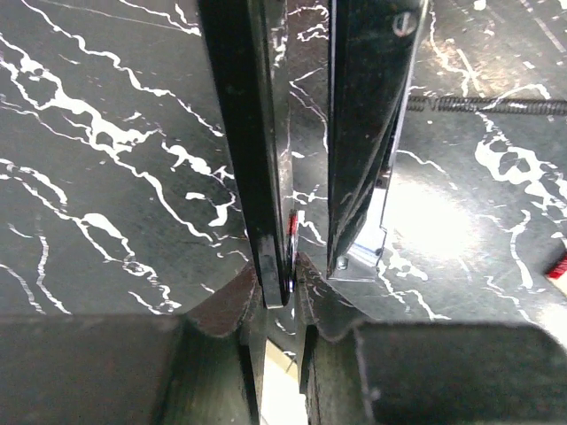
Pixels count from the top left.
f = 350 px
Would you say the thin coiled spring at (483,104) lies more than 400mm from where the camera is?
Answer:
No
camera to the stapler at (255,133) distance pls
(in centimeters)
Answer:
7.3cm
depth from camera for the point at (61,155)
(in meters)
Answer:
0.220m
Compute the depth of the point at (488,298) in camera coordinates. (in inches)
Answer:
8.8in
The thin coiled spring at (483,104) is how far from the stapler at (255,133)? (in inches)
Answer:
7.8in
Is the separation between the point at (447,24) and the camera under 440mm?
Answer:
Yes
